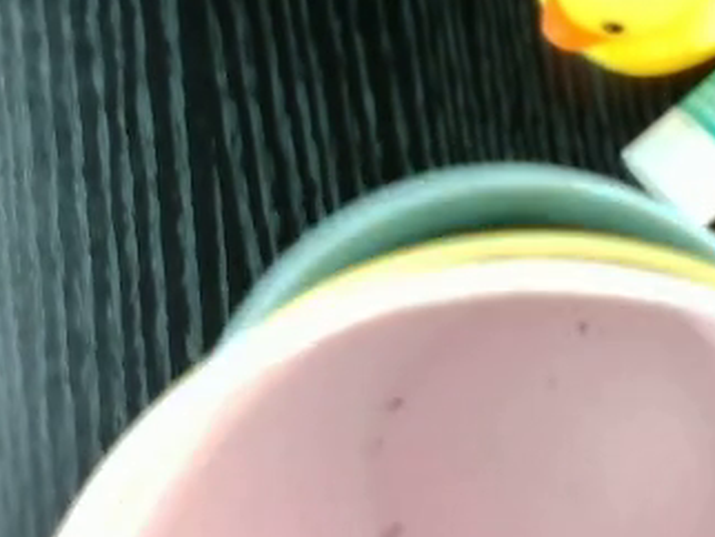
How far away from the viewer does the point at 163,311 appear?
0.877ft

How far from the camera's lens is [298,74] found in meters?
0.264

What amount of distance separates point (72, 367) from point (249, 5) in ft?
0.263

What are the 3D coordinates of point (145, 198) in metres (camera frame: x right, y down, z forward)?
(-0.042, -0.014, 0.268)

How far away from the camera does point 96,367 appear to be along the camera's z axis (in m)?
0.269

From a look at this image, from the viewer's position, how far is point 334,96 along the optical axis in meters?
0.263

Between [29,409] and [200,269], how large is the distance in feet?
0.144

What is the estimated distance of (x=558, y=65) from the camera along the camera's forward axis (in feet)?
0.845

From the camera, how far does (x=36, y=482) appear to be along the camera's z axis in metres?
0.271

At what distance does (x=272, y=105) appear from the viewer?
0.265 metres

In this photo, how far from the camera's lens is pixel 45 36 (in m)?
0.270

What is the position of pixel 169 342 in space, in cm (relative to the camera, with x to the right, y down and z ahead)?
(-3.7, 1.5, 26.7)

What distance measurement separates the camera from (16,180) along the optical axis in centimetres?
27.1

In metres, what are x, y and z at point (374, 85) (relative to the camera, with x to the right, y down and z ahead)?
(0.003, -0.036, 0.262)
